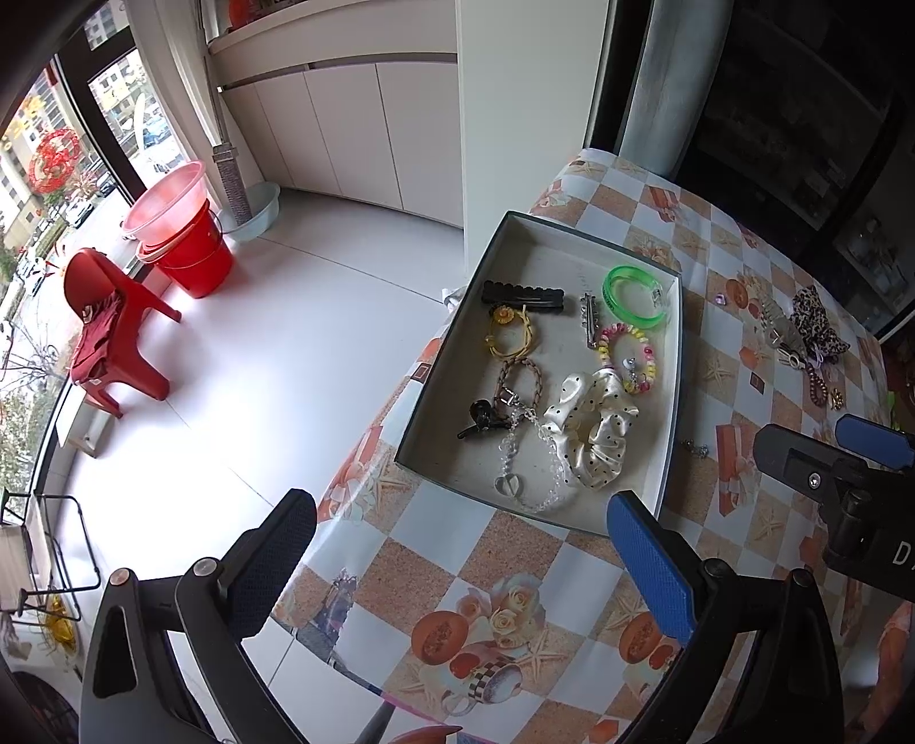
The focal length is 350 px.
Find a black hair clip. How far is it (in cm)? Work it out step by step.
Position in the image: (535, 298)
Endpoints: (482, 292), (562, 302)
Apparent size = √((562 - 482)² + (302 - 292)²) = 81 px
Actual size ≈ 7.8 cm
Distance from the camera = focal length · actual size / apparent size = 350 · 7.8 / 81 = 33.7 cm
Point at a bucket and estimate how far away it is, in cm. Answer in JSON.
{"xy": [195, 259], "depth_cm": 93.2}
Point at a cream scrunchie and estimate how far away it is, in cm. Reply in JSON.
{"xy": [595, 460], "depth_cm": 25.7}
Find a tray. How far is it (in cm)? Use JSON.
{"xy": [532, 252], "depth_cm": 36.2}
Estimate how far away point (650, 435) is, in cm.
28.5
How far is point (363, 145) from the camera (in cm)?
85.7
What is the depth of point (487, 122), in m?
0.537
